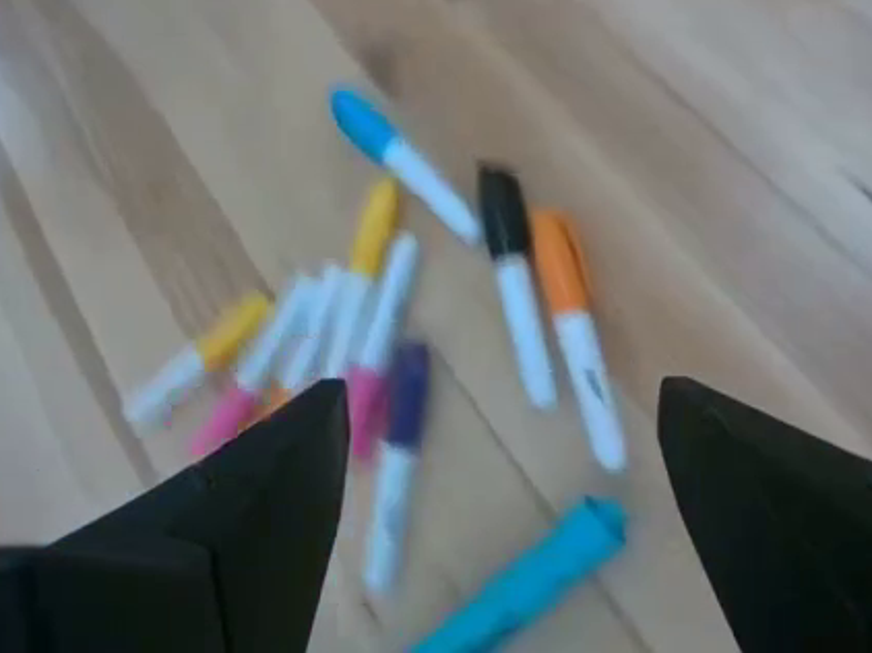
Tell me the end-effector-frame translation to the blue marker at (375,135).
a: left by 0.035 metres / up by 0.019 metres / forward by 0.166 metres
b: right by 0.035 metres / up by 0.019 metres / forward by 0.166 metres
a: left by 0.035 metres / up by 0.019 metres / forward by 0.166 metres
